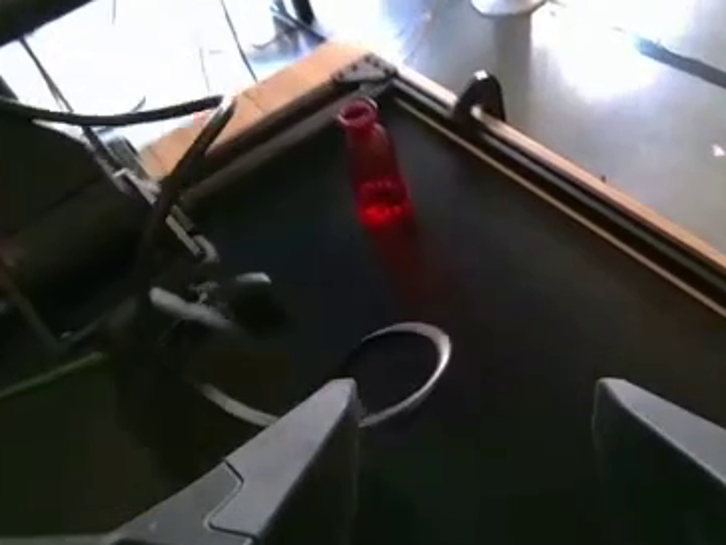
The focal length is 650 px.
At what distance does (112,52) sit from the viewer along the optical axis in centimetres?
287.9

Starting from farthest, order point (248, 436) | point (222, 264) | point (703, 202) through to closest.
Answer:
point (703, 202) > point (222, 264) > point (248, 436)

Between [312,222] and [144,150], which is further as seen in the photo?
[144,150]

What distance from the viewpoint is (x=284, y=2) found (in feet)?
9.541

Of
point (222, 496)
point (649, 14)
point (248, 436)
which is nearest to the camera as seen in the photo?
point (222, 496)

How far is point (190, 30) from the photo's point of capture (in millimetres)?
2890

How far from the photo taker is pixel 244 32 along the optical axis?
285.9cm

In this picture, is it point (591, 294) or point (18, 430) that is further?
point (18, 430)

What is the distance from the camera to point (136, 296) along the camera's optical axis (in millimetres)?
323

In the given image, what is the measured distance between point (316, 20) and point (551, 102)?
1.201 metres

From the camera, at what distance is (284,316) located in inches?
23.26

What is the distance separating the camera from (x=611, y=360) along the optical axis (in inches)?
18.70

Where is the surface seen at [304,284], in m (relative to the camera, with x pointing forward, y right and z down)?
(0.612, -0.053, 0.012)

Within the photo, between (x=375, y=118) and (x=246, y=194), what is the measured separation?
0.204 meters

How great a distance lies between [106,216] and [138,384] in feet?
0.959

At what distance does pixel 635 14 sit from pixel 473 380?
228.3 centimetres

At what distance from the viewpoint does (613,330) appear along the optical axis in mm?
492

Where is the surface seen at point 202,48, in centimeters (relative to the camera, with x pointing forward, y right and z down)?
(277.2, -64.9, -91.5)

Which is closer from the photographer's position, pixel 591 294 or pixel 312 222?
pixel 591 294

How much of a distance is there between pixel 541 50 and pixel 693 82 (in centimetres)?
55.8

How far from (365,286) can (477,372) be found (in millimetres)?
141

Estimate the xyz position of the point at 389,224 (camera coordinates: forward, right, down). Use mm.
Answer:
(634, 28, -46)

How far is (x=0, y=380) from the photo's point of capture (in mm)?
628
